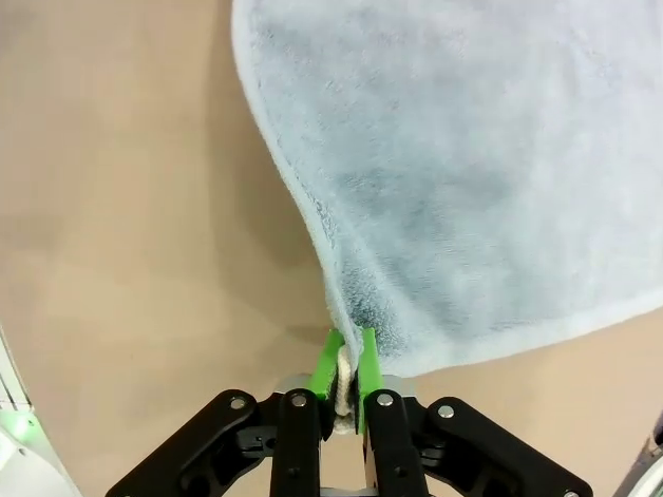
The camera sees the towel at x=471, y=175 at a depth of 169 millimetres.
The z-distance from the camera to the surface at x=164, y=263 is 158 millimetres.
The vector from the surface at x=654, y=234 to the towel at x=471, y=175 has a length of 172 millimetres.
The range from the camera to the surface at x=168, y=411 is 180 millimetres.
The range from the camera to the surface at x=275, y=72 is 142 millimetres.
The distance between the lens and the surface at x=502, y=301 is 193 millimetres.
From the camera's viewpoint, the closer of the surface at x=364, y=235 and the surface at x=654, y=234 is the surface at x=364, y=235.
